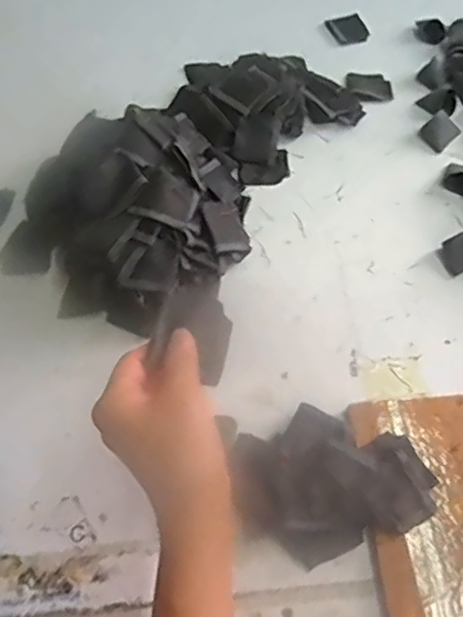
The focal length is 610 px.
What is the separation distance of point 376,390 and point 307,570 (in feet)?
0.52

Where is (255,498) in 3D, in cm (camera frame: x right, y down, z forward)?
(1.9, 14.7, 47.5)

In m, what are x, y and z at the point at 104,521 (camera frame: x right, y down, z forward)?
(-0.099, 0.166, 0.483)

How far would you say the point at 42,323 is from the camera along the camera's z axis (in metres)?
0.57

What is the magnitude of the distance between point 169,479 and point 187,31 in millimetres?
649

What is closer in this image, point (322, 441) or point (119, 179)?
point (322, 441)

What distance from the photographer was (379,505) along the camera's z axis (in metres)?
0.46

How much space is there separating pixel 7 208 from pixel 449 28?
0.59 meters

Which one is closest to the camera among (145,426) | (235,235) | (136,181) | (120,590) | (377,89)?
(145,426)

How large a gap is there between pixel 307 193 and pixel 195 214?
0.486ft

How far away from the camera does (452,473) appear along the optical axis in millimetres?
483

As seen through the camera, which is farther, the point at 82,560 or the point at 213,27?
the point at 213,27

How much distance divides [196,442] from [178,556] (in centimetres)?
5.7

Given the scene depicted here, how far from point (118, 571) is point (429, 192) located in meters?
0.48

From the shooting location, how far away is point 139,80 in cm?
75.6

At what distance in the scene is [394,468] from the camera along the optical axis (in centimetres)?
47.2

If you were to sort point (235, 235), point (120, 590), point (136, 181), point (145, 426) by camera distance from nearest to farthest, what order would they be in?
1. point (145, 426)
2. point (120, 590)
3. point (136, 181)
4. point (235, 235)

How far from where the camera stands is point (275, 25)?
797 millimetres

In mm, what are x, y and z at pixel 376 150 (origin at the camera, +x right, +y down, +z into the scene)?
(166, -181, 684)

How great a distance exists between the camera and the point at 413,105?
2.368 feet

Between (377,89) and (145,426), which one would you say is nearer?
(145,426)

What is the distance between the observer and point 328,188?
653 millimetres

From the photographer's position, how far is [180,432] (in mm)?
335
